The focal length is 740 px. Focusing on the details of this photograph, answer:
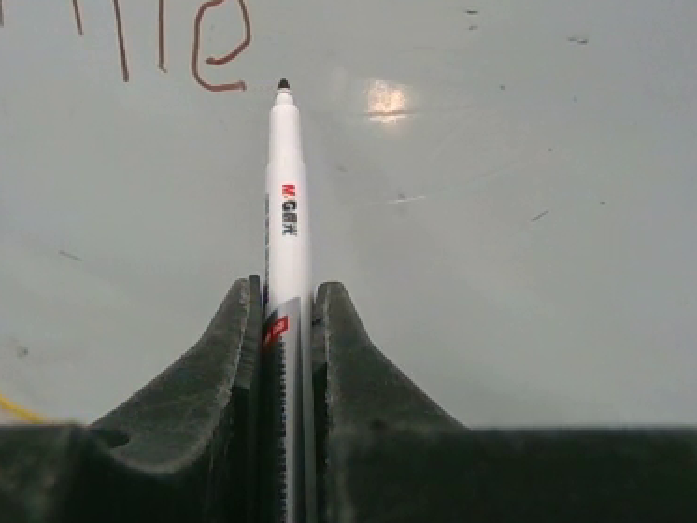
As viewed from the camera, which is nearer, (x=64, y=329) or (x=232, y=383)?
(x=232, y=383)

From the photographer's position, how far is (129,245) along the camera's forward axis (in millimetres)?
264

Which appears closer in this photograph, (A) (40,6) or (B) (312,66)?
(B) (312,66)

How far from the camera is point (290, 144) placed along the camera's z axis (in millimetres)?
172

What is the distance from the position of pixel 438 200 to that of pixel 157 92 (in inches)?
3.73

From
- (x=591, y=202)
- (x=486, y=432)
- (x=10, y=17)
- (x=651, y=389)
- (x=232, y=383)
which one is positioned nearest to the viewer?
(x=486, y=432)

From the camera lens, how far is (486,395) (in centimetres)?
23.5

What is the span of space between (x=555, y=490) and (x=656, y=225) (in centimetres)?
17.0

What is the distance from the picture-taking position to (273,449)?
0.345 ft

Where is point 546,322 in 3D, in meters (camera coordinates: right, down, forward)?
(0.057, 0.017, 0.213)

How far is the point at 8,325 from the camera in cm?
31.8

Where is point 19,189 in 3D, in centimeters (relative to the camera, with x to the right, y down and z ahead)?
(-12.5, -2.7, 27.3)

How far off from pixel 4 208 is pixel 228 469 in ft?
0.80

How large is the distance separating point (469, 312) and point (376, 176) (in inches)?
1.96

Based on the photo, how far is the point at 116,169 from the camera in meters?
0.25

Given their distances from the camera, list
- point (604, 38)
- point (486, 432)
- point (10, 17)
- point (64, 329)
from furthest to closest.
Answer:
point (64, 329), point (10, 17), point (604, 38), point (486, 432)

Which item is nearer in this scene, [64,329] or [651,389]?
[651,389]

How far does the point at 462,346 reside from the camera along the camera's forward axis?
0.23 metres

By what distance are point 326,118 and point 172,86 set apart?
0.05 metres

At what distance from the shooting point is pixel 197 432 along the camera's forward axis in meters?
0.08

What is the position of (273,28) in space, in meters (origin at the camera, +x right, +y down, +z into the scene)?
(-0.021, -0.065, 0.200)

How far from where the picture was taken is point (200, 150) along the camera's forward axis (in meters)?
0.23

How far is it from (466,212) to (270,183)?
65 mm
